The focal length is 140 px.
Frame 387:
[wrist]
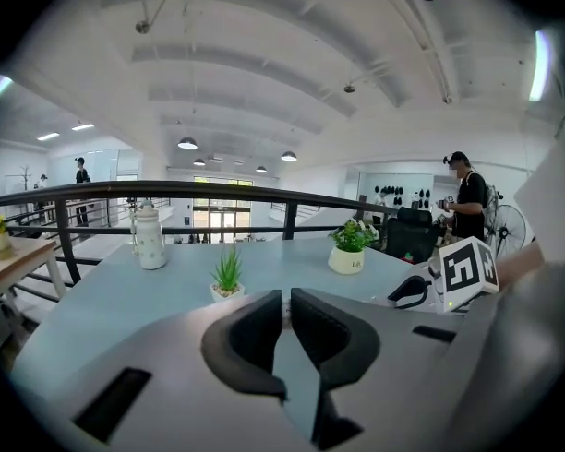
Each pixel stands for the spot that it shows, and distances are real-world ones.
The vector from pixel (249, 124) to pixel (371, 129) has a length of 366 cm.
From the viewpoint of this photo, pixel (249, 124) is 386 cm away.
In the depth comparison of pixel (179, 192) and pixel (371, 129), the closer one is pixel (179, 192).
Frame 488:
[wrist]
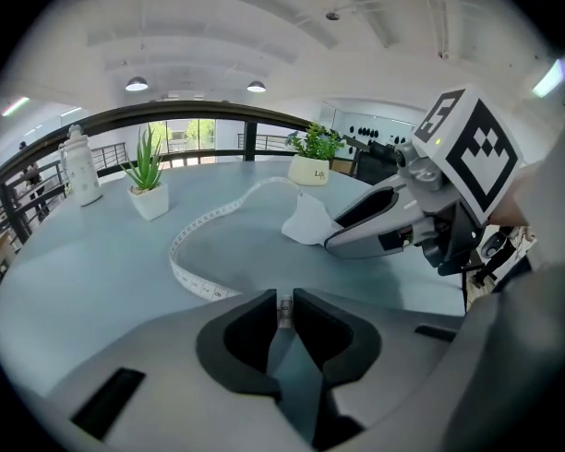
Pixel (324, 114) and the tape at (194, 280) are 579 cm apart.
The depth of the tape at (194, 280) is 11 cm.
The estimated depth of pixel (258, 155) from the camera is 77 cm.
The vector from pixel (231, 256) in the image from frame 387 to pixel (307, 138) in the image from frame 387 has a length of 565 cm.
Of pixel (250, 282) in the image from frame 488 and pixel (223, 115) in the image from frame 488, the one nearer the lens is pixel (250, 282) in the image from frame 488.
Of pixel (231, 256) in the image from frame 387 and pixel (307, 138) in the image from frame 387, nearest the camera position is pixel (231, 256) in the image from frame 387.
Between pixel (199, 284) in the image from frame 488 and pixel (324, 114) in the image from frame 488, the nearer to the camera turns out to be pixel (199, 284) in the image from frame 488.
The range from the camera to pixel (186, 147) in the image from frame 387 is 292 cm.
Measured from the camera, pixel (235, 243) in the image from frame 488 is 16 cm away.
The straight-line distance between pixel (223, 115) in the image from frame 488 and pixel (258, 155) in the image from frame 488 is 30 cm.
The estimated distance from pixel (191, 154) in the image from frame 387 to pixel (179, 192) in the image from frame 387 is 593 cm.
